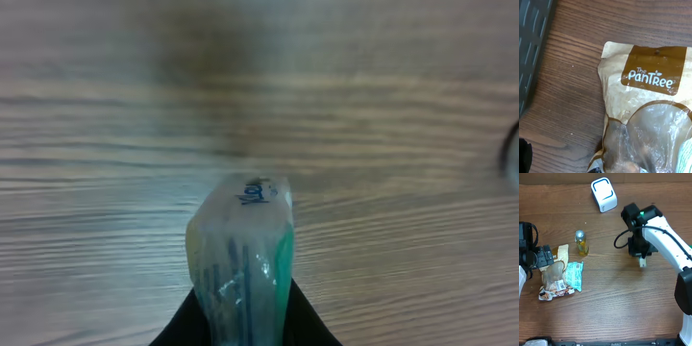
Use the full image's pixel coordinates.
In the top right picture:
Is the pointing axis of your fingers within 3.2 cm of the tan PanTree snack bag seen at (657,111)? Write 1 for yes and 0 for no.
0
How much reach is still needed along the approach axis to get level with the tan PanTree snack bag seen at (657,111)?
3.7 in
